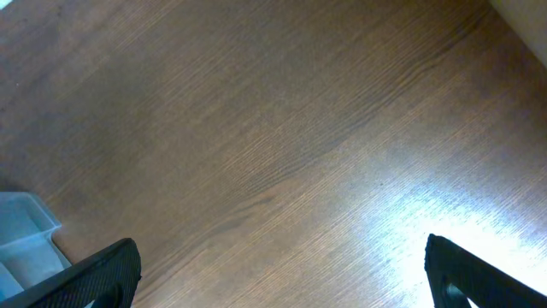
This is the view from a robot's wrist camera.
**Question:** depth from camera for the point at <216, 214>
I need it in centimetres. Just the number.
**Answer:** 35.1

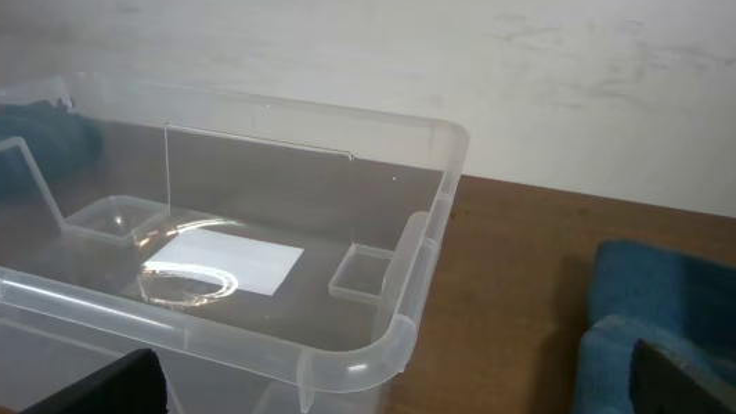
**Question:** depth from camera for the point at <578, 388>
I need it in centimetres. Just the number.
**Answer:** 27.1

